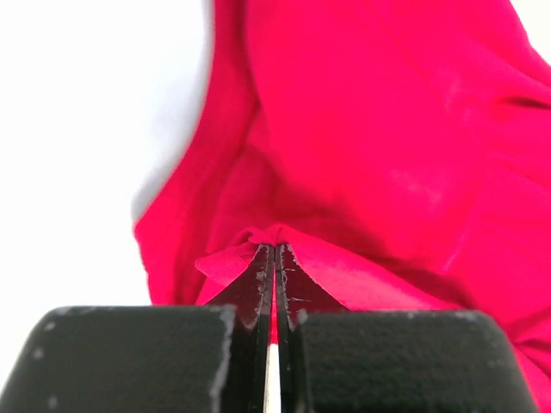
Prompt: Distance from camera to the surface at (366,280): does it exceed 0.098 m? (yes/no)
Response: yes

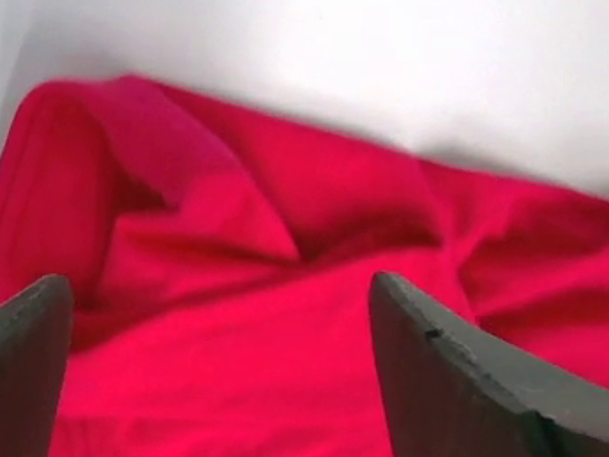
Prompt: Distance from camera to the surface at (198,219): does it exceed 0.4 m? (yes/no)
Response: no

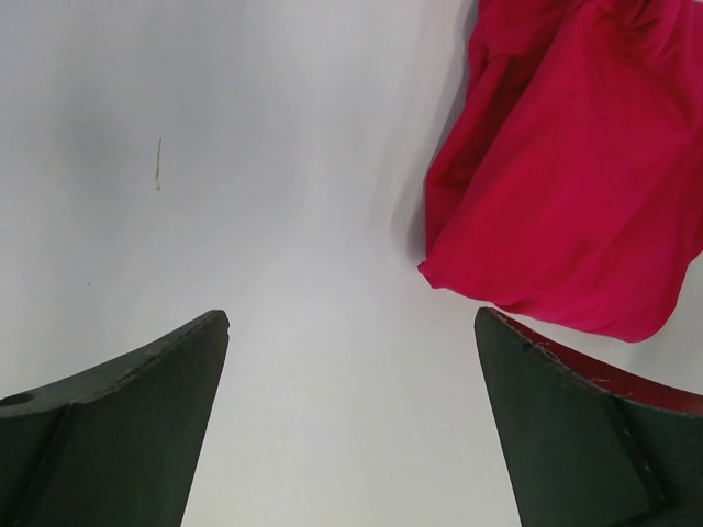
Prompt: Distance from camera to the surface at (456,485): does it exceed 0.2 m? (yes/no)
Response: yes

